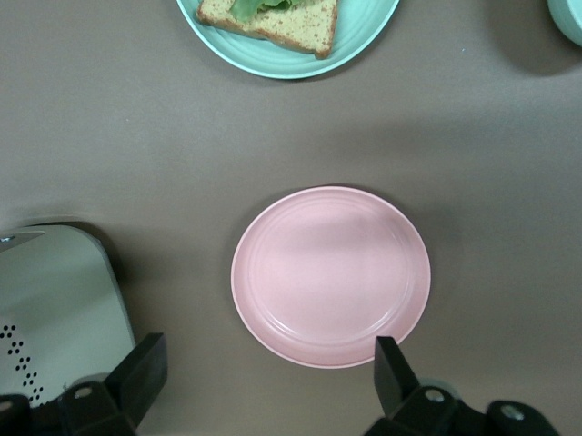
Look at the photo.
Tell me how far it is between the point at [53, 279] and the point at [475, 212]. (Unit: m) Answer in JSON.
Answer: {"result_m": 0.394}
Which one is closer to the lens, the point at [466, 293] or the point at [53, 279], in this image? Answer in JSON.
Answer: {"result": "point at [53, 279]"}
What's the z-distance of the point at [146, 116] from the camera in m? Answer in JSON.
Answer: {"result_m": 0.340}
Looking at this photo, would you say the point at [208, 100] is nearer to the camera than the point at [32, 268]? Answer in JSON.
Answer: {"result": false}
As seen in the photo, which lies farther from the camera: the point at [475, 212] or the point at [38, 370]? Answer in JSON.
Answer: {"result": "point at [475, 212]"}
